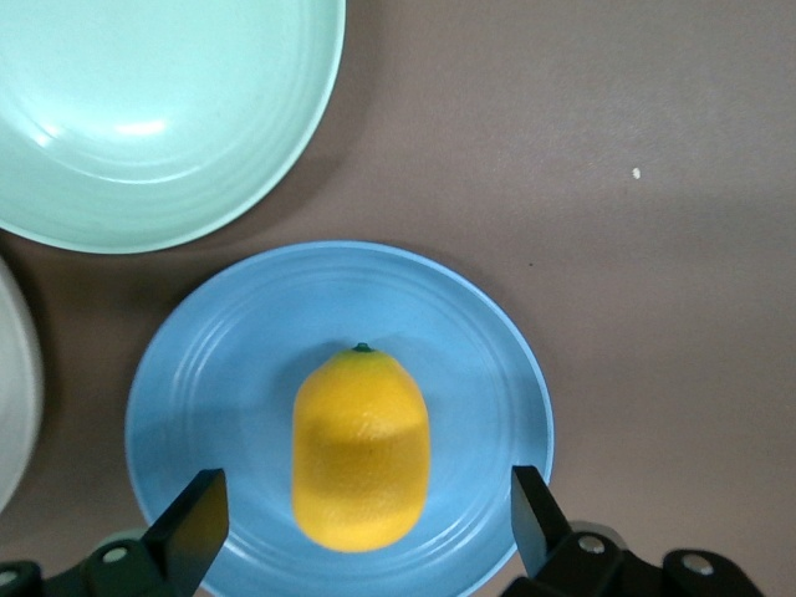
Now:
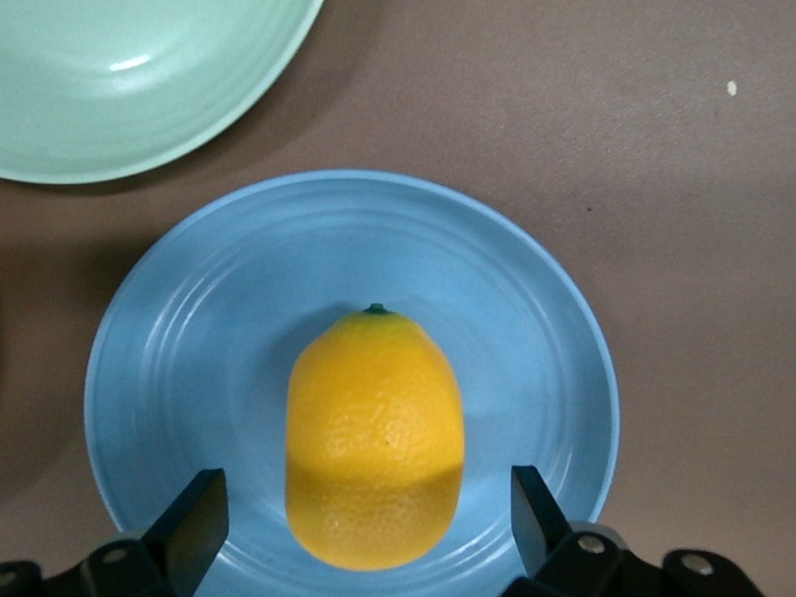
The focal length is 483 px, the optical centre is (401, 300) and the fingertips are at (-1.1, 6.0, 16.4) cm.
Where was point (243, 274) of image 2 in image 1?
[254, 317]
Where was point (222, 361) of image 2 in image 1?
[237, 386]
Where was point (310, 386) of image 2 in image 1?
[311, 408]
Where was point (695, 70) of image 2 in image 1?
[608, 159]
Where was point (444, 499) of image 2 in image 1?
[414, 493]
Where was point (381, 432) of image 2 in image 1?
[366, 443]
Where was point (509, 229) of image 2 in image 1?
[466, 286]
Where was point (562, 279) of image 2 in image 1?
[509, 326]
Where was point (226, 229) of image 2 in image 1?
[242, 284]
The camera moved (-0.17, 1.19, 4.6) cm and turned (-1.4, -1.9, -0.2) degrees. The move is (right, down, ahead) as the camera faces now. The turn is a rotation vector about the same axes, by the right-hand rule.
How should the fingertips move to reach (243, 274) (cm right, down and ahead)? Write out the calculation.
In image 1: (254, 317)
Lens distortion: small
Corrected for the turn = (254, 317) rotated by (1.4, 1.9, 0.2) degrees = (271, 305)
Disparity in y = 305 - 274 = 31 px
Pixels from centre = 305 - 300 = 5 px
Depth = (focal length × move down - pixels from centre × move ahead) / disparity = (483 × 1.19 - 5 × 4.6) / 31 = (574.77 - 23) / 31 = 551.77 / 31 = 17.8 cm
Right of the camera = (x - centre x) × depth / focal length = (243 - 401) × 17.8 / 483 = -5.8 cm
Down from the camera = (y - centre y) × depth / focal length = (274 - 300) × 17.8 / 483 = -1.0 cm
From the fingertips = (right, down, depth) - fingertips = (-5.8, -1.0, 17.8) - (-1.1, 6.0, 16.4) = (-4.7, -7.0, 1.4) cm
Between the fingers? no
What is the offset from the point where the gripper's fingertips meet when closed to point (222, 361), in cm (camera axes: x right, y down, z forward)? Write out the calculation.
In image 1: (237, 386)
Lens distortion: small
Corrected for the turn = (237, 386) rotated by (1.4, 1.9, 0.2) degrees = (255, 372)
Disparity in x = 255 - 222 = 33 px
Pixels from centre = 255 - 401 = -146 px
Depth = (focal length × move right - pixels from centre × move ahead) / disparity = (483 × (-0.17) - (-146) × 4.6) / 33 = (-82.11 - (-671.6)) / 33 = 589.49 / 33 = 17.9 cm
Right of the camera = (x - centre x) × depth / focal length = (222 - 401) × 17.9 / 483 = -6.6 cm
Down from the camera = (y - centre y) × depth / focal length = (361 - 300) × 17.9 / 483 = 2.3 cm
From the fingertips = (right, down, depth) - fingertips = (-6.6, 2.3, 17.9) - (-1.1, 6.0, 16.4) = (-5.5, -3.7, 1.5) cm
Between the fingers? no
